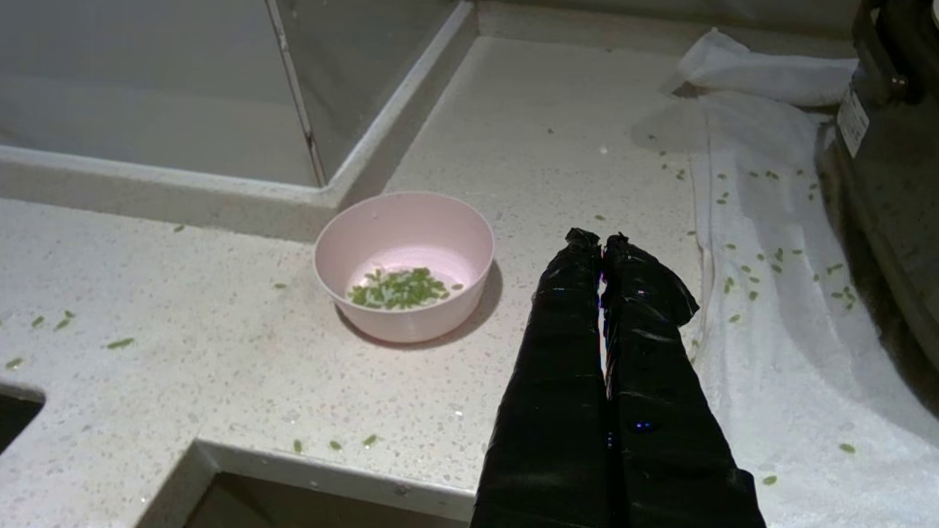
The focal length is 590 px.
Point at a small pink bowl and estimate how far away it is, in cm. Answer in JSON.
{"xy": [399, 232], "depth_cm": 44.2}
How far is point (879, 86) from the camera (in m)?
0.38
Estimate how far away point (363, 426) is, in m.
0.35
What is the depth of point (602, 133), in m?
0.59
